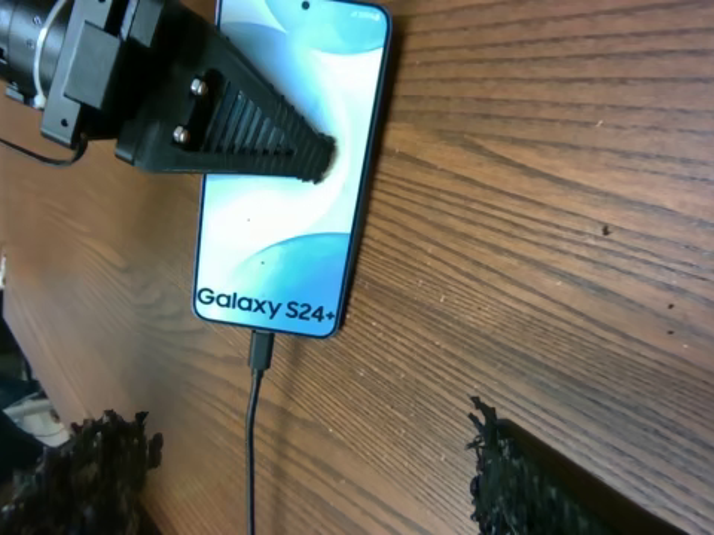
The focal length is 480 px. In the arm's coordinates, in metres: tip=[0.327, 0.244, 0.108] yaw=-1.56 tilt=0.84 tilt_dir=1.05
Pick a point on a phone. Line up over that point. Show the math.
Phone: pixel (280, 223)
Going straight down, the gripper lands at: (537, 350)
Error right in the picture: about -0.110 m
Error up in the picture: about 0.049 m
Picture right, in the arm's axes = (cos(yaw), sin(yaw)) = (cos(-1.56), sin(-1.56)) = (0.011, -1.000)
Picture up, in the arm's axes = (-sin(yaw), cos(yaw)) = (1.000, 0.011)
Move = error right * picture right + error up * picture up = -0.110 * (0.011, -1.000) + 0.049 * (1.000, 0.011) = (0.048, 0.111) m
Target = tip + move = (0.327, 0.244) + (0.048, 0.111) = (0.375, 0.355) m
Distance to move = sqrt(0.048^2 + 0.111^2) = 0.121 m
Lined up before moving (within 0.02 m)? 0.121 >= 0.02, so no
